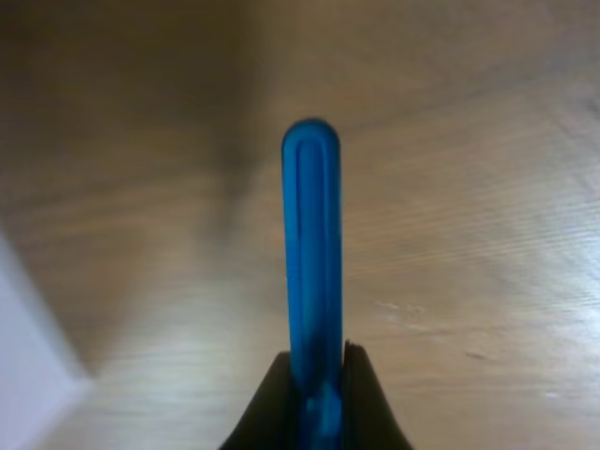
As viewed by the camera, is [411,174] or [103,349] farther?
[103,349]

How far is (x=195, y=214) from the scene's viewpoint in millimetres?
167

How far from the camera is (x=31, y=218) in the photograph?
0.193 m

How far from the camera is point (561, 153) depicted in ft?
0.402

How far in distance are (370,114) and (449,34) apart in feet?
0.105

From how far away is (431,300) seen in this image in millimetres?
156

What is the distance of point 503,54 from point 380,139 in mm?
43

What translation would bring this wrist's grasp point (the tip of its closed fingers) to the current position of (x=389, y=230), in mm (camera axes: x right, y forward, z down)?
(32, 53, -32)

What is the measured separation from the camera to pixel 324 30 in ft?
0.411

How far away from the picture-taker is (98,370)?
0.230 meters

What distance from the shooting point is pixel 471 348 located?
160mm

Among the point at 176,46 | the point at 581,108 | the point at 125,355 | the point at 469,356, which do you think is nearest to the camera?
the point at 581,108

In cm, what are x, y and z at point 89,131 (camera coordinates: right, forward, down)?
(-8.5, 16.4, -3.8)

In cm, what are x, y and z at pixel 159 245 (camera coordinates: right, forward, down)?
(-6.2, 17.9, 0.9)

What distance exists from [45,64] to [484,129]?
0.162 m

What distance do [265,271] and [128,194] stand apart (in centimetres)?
6.7

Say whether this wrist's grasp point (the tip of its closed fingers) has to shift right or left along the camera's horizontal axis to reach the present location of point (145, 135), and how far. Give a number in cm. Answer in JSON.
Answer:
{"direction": "left", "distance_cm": 6.1}

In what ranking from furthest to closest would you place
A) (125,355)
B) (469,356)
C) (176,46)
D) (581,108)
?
1. (125,355)
2. (469,356)
3. (176,46)
4. (581,108)

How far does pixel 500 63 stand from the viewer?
0.383ft

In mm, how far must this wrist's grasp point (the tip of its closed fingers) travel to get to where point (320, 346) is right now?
23

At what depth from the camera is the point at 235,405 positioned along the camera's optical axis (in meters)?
0.212

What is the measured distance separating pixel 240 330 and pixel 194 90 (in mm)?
107

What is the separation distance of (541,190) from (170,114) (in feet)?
0.431

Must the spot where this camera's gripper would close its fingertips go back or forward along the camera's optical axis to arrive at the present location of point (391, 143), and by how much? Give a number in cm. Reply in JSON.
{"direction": "forward", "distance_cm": 4.0}

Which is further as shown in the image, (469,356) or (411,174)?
(469,356)

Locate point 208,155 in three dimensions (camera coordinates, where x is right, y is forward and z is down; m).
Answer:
(-0.035, 0.154, -0.026)

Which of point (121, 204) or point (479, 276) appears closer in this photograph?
point (479, 276)
